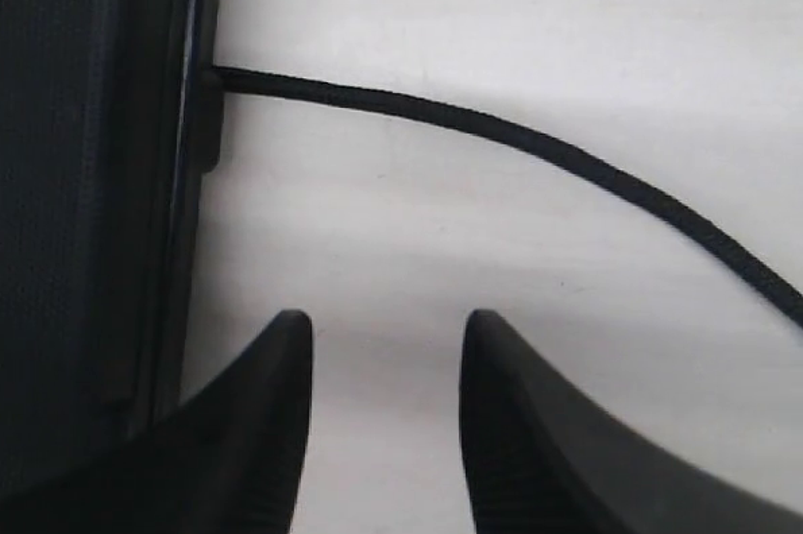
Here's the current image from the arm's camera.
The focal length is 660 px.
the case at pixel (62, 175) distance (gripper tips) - 8.9 cm
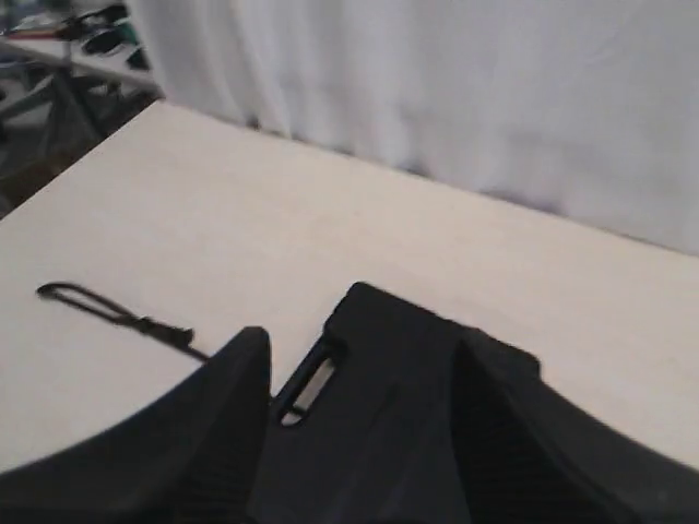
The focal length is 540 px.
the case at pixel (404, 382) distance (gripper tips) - 40.6 cm
